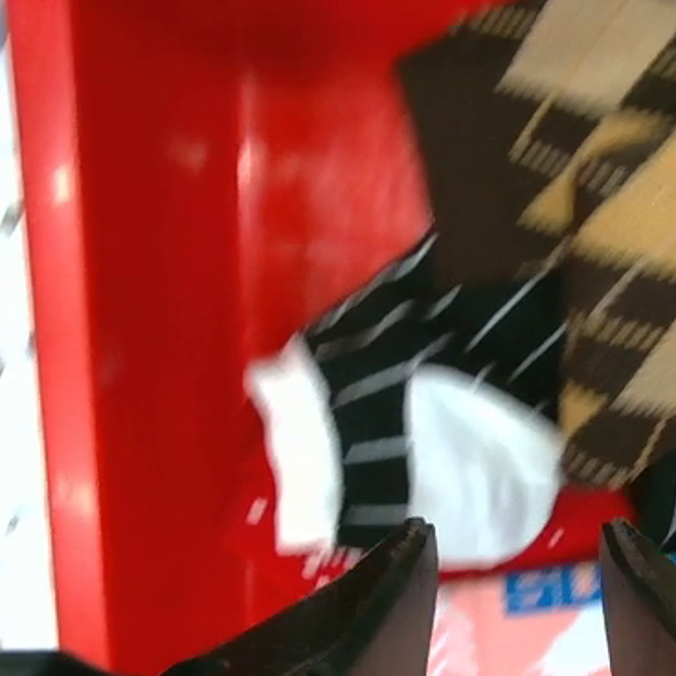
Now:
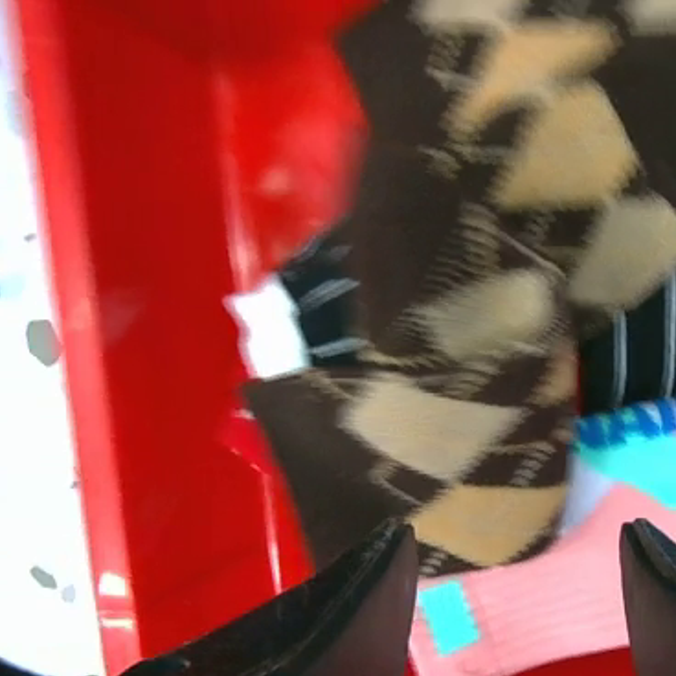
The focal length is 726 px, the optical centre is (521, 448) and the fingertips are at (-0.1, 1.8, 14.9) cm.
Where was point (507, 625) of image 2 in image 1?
out of view
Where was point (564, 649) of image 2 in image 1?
out of view
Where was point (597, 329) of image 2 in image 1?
[665, 451]
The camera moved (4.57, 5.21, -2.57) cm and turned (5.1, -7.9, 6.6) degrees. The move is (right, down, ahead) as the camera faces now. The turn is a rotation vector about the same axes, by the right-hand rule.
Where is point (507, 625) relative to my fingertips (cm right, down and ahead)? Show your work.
In image 1: out of view, so can't triangulate
Depth by eye ≈ 22.9 cm
Right of the camera = (x - centre x) · depth / focal length = (507 - 521) · 22.9 / 726 = -0.4 cm
Down from the camera = (y - centre y) · depth / focal length = (625 - 448) · 22.9 / 726 = 5.6 cm
Offset = (right, down, depth) - fingertips = (-0.4, 5.6, 22.9) - (-0.1, 1.8, 14.9) = (-0.3, 3.8, 8.0) cm
Between the fingers? no
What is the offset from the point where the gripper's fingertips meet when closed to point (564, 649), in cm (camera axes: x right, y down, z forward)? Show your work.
In image 1: out of view, so can't triangulate
Depth by eye ≈ 23.1 cm
Right of the camera = (x - centre x) · depth / focal length = (564 - 521) · 23.1 / 726 = 1.4 cm
Down from the camera = (y - centre y) · depth / focal length = (649 - 448) · 23.1 / 726 = 6.4 cm
Offset = (right, down, depth) - fingertips = (1.4, 6.4, 23.1) - (-0.1, 1.8, 14.9) = (1.5, 4.6, 8.2) cm
Between the fingers? no
